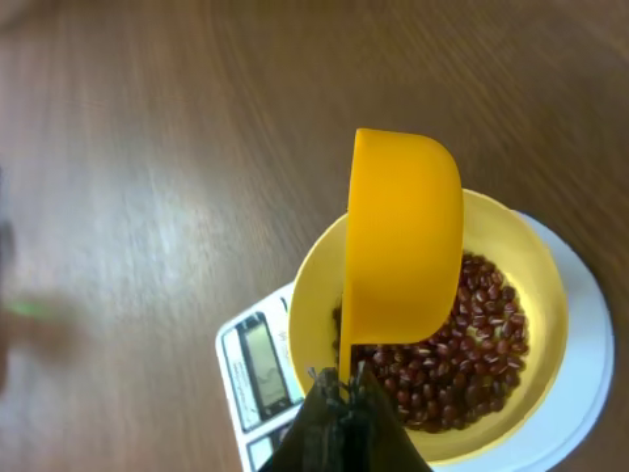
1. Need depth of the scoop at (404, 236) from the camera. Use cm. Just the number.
9.9
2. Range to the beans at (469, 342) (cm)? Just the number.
19.7
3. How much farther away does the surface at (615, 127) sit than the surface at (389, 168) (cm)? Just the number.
15.0
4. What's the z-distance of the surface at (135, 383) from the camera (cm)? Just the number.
33.3
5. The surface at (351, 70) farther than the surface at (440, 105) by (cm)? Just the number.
5.5
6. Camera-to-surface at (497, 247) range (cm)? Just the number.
19.7
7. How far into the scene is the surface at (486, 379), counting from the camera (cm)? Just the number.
18.7
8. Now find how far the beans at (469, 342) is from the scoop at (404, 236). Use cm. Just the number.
12.2
